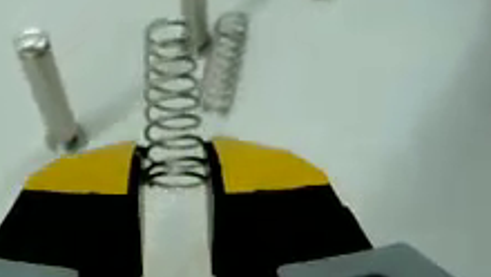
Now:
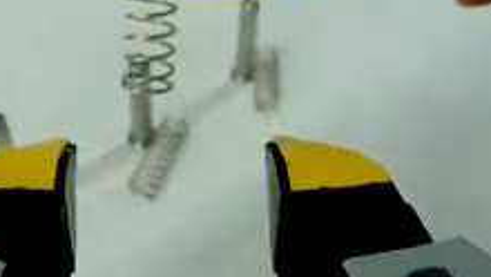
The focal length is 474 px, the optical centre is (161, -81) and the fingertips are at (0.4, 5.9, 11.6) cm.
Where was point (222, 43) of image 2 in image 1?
out of view
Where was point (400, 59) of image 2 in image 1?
out of view
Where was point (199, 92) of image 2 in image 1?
out of view
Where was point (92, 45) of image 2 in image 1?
out of view
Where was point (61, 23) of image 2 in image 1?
out of view
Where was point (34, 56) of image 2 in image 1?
out of view
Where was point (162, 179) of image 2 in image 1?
[230, 87]
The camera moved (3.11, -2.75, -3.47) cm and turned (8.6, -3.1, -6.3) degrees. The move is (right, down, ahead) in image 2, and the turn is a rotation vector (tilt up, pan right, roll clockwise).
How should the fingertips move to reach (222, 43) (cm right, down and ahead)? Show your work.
In image 1: out of view, so can't triangulate
Depth by eye ~ 33.2 cm
Right of the camera ~ 4.4 cm
Down from the camera ~ 8.9 cm
From the fingertips = (right, down, depth) - fingertips = (4.4, 8.9, 33.2) - (0.4, 5.9, 11.6) = (4.0, 3.0, 21.6) cm
Would the fingertips close on that exact spot? no
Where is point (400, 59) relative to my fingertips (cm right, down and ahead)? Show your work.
In image 1: out of view, so can't triangulate
Depth by eye ~ 30.2 cm
Right of the camera ~ 17.4 cm
Down from the camera ~ 10.1 cm
From the fingertips = (right, down, depth) - fingertips = (17.4, 10.1, 30.2) - (0.4, 5.9, 11.6) = (17.0, 4.2, 18.6) cm
Would the fingertips close on that exact spot? no
